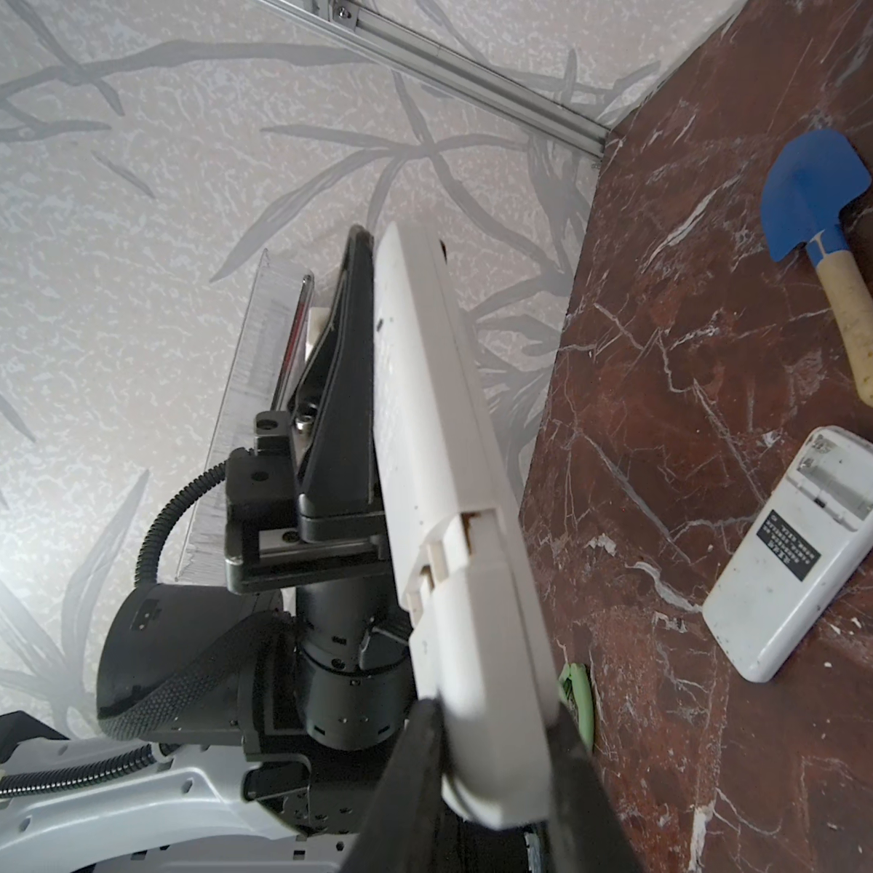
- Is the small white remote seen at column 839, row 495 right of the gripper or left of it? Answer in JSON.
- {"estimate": "right"}
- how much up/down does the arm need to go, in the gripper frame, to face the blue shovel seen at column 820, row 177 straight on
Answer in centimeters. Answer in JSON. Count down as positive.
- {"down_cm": -8.7}
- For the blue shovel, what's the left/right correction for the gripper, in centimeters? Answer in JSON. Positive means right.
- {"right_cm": 21.5}
